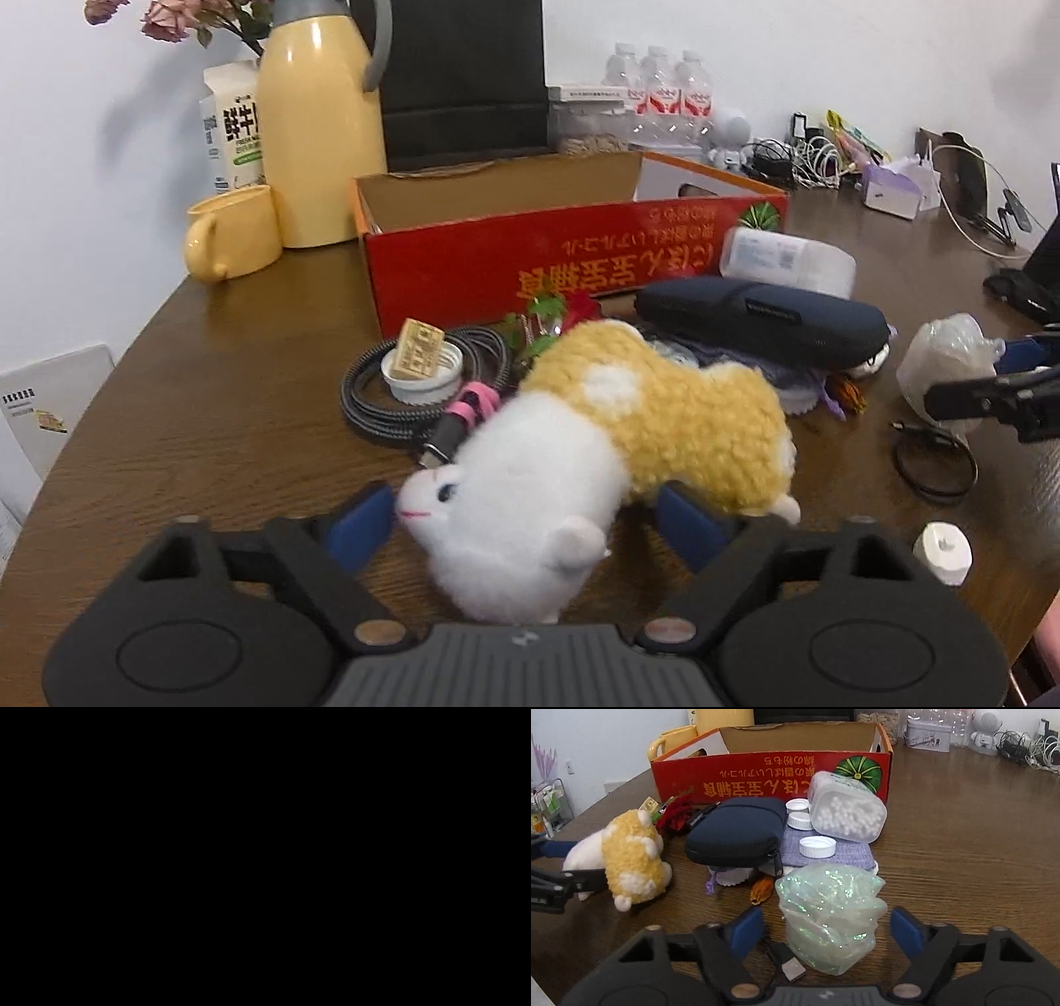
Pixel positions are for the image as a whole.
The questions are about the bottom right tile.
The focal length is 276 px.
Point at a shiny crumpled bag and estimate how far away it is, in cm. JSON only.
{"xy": [830, 915], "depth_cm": 13.2}
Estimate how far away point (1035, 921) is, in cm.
17.2
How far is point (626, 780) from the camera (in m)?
0.994
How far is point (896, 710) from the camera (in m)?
0.568
